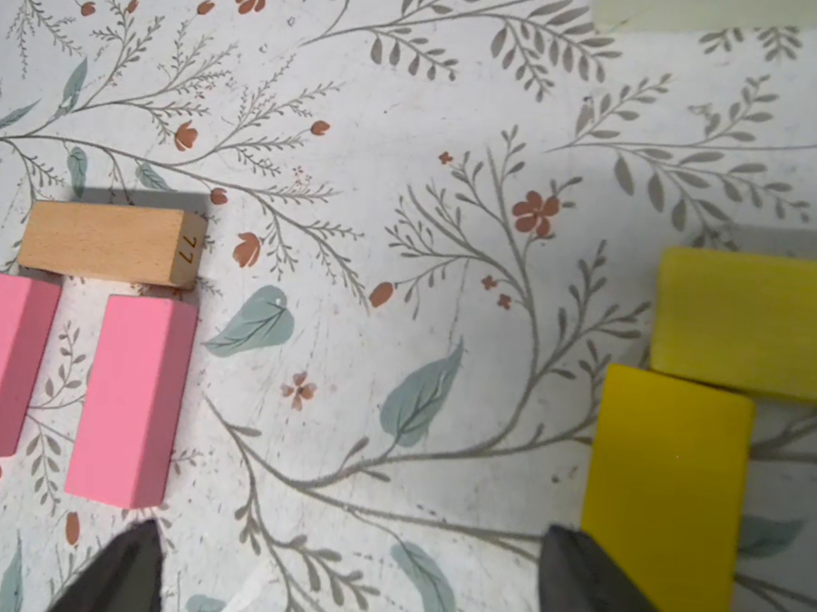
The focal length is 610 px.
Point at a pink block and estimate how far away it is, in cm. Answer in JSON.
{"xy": [121, 459], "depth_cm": 19.0}
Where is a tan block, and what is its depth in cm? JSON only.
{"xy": [126, 243], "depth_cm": 21.6}
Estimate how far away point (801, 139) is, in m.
0.16
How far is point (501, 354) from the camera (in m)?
0.17
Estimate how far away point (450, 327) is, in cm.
17.7
